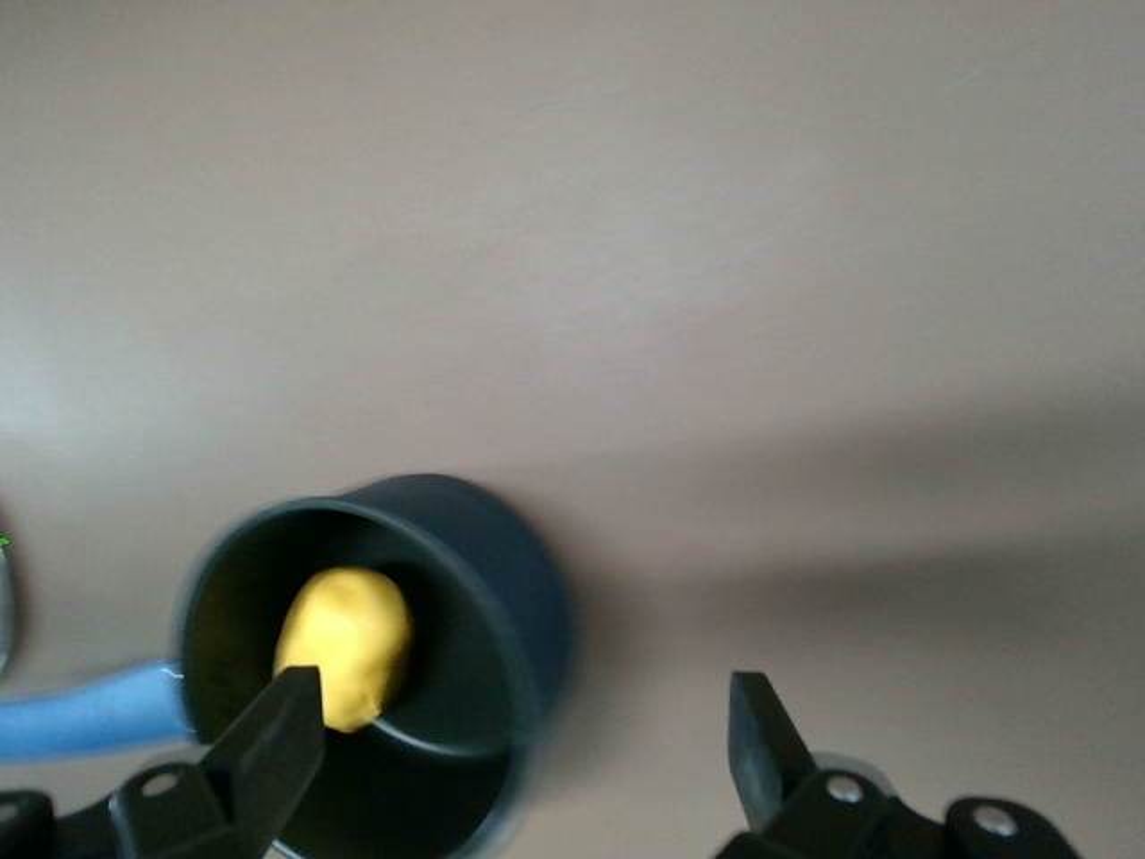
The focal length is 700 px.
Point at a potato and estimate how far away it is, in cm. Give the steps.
Location: (346, 645)
Opposite edges: (286, 616), (403, 674)
Size in pixels = √((403 - 286)² + (674 - 616)²) = 131 px
Physical size ≈ 6.1 cm
Distance from the camera = focal length · physical size / size in pixels = 700 · 6.1 / 131 = 32.6 cm
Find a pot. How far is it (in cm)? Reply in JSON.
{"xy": [523, 609], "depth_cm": 28.1}
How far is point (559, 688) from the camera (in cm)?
31.2
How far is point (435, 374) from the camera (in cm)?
34.8
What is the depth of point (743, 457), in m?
0.313
